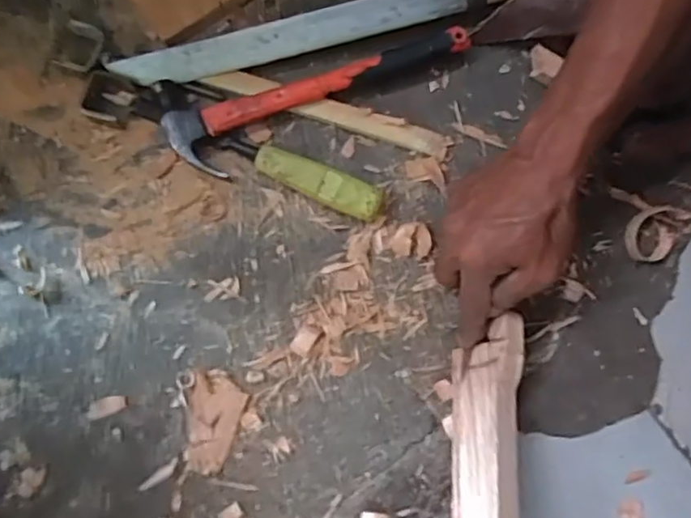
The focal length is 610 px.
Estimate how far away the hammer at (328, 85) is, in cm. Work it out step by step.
Edge pixels: (166, 135), (470, 46)
True size parallel to the image plane: about 26.8 cm
Apparent size = sqrt((470 - 166)^2 + (135 - 46)^2) = 317 px
Distance from the camera = focal length * true size / apparent size = 610 * 26.8 / 317 = 51.6 cm
